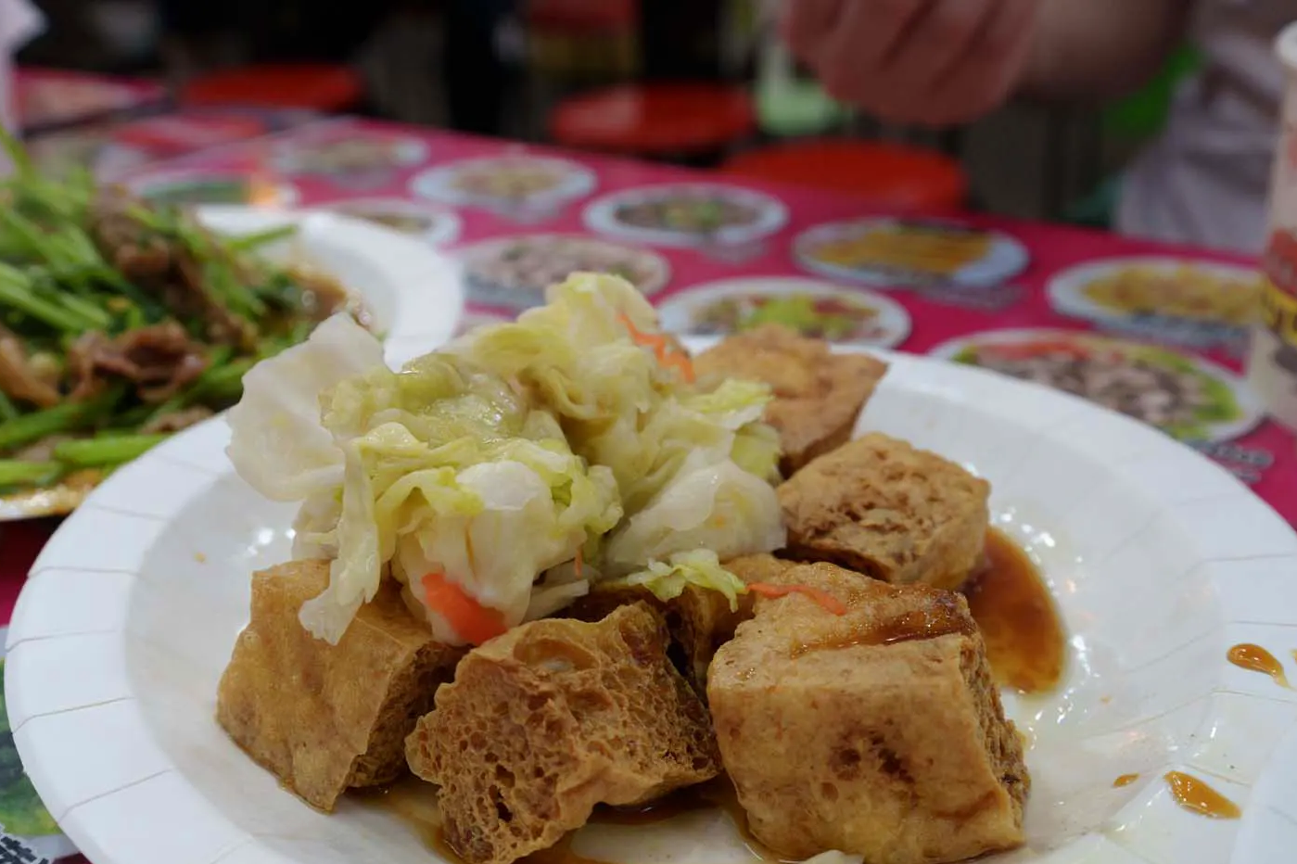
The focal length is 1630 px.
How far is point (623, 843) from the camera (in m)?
0.274
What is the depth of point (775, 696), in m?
0.257
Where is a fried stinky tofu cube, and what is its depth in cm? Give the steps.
Pixel: (866, 724)
Endpoints: (742, 627), (1014, 845)
Span in pixels = √((1014 − 742)² + (845 − 627)²) = 349 px
Real span ≈ 5.6 cm
Depth = focal length × real span / span in pixels = 1630 × 5.6 / 349 = 26.2 cm
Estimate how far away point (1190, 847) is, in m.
0.239
